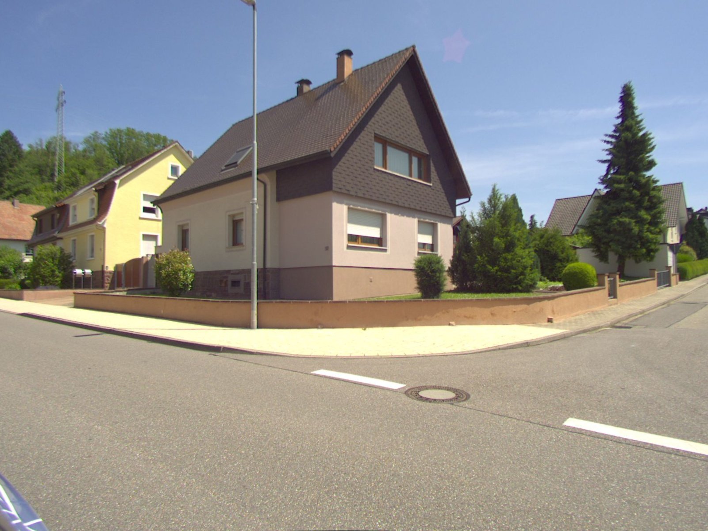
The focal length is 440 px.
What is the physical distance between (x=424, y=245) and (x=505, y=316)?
8050mm

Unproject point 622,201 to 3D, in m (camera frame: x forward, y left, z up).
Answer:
(28.76, -17.33, 4.00)

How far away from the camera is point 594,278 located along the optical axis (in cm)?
1585

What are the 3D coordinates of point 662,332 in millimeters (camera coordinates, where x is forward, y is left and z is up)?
(10718, -7404, -1556)

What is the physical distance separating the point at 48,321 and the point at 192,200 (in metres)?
7.53

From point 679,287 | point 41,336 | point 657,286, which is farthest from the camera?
point 679,287

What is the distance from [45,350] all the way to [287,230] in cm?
859

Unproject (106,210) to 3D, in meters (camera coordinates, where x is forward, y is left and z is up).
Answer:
(27.29, 15.46, 3.30)

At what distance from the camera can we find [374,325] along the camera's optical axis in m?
10.6

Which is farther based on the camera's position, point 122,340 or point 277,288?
point 277,288

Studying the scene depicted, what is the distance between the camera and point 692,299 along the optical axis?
67.0 ft

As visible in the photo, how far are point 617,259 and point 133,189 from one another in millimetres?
32950

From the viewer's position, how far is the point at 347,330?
414 inches

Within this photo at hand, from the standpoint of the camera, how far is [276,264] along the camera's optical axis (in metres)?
16.2

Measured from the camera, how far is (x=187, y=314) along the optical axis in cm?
1271

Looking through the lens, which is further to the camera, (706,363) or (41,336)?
(41,336)

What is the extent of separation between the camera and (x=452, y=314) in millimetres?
10859

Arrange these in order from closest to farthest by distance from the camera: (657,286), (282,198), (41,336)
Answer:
1. (41,336)
2. (282,198)
3. (657,286)

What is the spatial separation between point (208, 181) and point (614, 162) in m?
25.8

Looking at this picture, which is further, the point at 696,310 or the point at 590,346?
the point at 696,310

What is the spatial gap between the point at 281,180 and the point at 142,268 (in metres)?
11.8

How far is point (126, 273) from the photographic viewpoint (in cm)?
2620

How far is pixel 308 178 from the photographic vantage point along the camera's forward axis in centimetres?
1513
